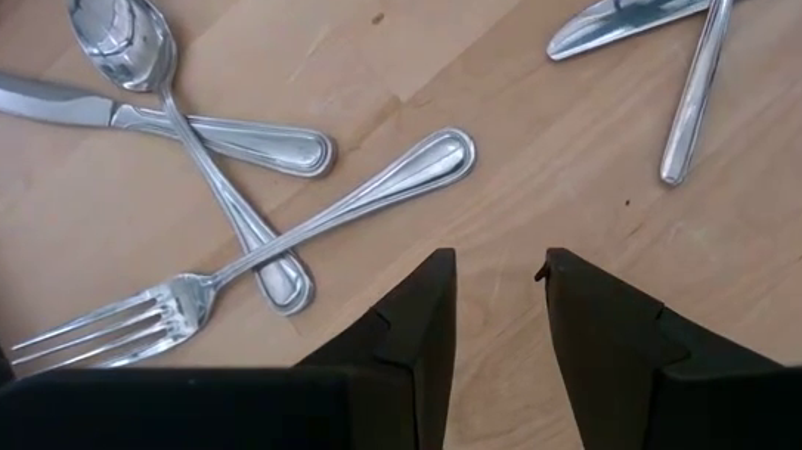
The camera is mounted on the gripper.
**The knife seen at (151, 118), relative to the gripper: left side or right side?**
left

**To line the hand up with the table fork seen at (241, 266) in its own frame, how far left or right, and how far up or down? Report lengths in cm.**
9.7 to the left; 4.2 down

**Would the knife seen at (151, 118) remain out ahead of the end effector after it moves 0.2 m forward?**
No.

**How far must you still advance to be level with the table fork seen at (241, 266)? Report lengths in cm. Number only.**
7.7

